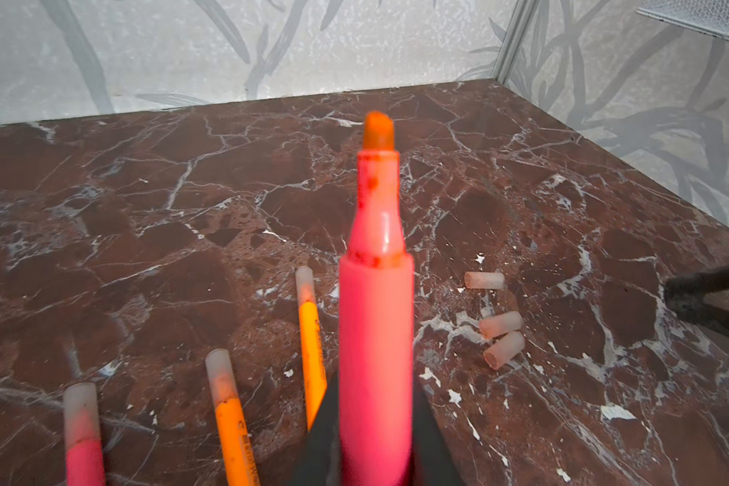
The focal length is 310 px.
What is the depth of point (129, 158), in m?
0.368
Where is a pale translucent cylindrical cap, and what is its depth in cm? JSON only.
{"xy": [508, 347], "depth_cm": 26.1}
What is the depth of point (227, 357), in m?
0.224
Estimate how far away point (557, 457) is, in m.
0.218
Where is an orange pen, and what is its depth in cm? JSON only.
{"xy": [236, 450], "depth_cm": 18.3}
